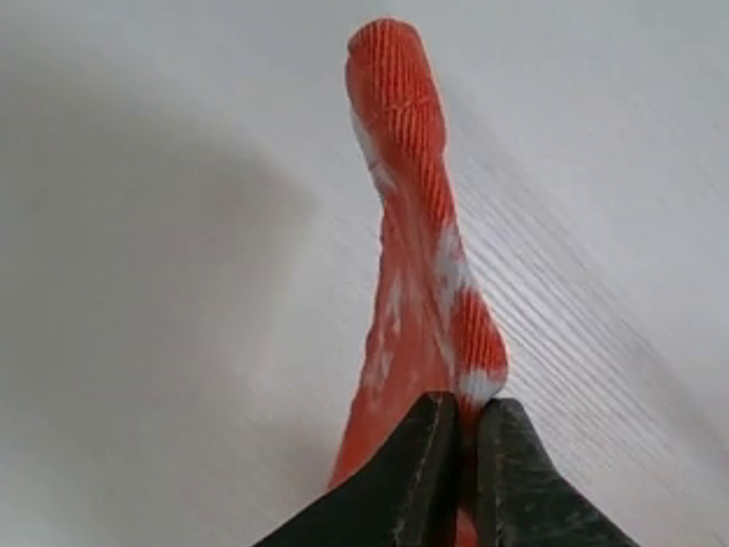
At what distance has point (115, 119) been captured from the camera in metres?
0.307

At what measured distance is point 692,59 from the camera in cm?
36.1

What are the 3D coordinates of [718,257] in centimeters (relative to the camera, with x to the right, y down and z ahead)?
(15.0, -0.7, 37.0)

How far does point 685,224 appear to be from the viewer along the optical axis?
365 mm

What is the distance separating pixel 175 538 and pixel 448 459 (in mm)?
220

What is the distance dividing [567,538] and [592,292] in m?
0.282

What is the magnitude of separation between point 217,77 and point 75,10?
4.6 cm

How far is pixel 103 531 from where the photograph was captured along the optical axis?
312 millimetres

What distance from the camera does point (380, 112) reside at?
0.167 meters

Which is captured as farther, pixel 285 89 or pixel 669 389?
pixel 669 389

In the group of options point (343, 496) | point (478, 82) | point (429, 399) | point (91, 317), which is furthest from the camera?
point (478, 82)

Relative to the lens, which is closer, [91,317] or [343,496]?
[343,496]

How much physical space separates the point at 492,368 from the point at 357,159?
0.633 feet

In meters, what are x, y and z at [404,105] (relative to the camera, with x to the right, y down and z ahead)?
(0.007, -0.030, 0.166)

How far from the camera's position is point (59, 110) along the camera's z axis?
11.92 inches

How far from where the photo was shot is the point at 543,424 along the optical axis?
35.2cm

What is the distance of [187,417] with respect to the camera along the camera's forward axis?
318mm

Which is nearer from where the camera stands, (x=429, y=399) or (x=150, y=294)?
(x=429, y=399)

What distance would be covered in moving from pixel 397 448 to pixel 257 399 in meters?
0.213

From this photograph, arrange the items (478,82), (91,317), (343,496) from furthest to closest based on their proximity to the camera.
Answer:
(478,82), (91,317), (343,496)

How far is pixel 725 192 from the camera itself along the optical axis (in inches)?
14.54

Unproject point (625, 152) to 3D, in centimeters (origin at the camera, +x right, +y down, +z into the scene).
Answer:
(10.4, -4.9, 35.6)

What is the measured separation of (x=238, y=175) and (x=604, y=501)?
19.4 centimetres
